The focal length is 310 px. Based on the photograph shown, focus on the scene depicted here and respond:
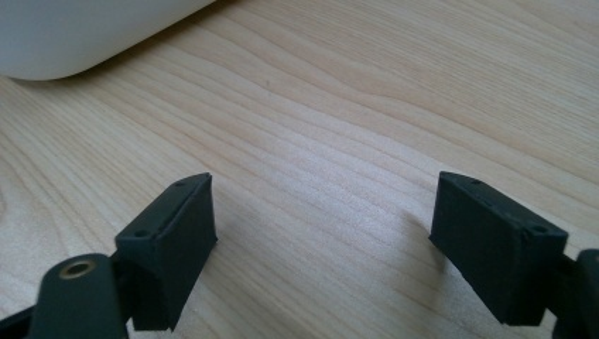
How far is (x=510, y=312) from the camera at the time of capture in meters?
0.063

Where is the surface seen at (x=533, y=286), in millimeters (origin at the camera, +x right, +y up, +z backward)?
(46, -23, -60)

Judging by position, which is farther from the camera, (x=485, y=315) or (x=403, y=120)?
(x=403, y=120)

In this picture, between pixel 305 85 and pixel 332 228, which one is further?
pixel 305 85

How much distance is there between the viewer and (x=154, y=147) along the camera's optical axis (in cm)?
12.2

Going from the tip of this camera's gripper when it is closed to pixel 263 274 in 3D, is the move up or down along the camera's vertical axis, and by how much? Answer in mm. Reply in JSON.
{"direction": "down", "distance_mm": 28}

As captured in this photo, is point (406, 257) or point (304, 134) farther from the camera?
point (304, 134)

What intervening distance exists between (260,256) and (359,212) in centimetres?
3.8

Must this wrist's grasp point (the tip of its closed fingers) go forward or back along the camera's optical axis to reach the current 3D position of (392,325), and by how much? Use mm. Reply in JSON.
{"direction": "back", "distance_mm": 20}

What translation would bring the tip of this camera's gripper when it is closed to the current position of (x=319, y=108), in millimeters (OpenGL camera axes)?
(0, 33, -21)

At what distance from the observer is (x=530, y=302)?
62 mm

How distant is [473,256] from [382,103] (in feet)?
0.265

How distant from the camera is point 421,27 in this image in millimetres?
163

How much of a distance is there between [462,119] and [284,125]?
0.077 m

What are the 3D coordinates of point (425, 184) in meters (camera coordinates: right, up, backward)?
(0.048, -0.006, -0.117)

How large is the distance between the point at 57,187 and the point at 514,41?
22.0 centimetres

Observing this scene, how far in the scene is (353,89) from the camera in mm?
140

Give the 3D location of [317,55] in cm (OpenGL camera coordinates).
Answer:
(0.9, 5.6, -15.0)

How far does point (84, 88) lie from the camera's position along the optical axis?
0.448 ft

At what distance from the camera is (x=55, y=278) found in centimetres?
5.4

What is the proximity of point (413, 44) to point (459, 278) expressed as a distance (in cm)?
11.5

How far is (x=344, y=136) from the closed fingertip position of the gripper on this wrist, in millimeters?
27

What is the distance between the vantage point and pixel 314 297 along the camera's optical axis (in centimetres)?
9.6

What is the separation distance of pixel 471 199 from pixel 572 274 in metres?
0.022

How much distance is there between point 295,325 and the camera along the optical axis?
3.62 inches
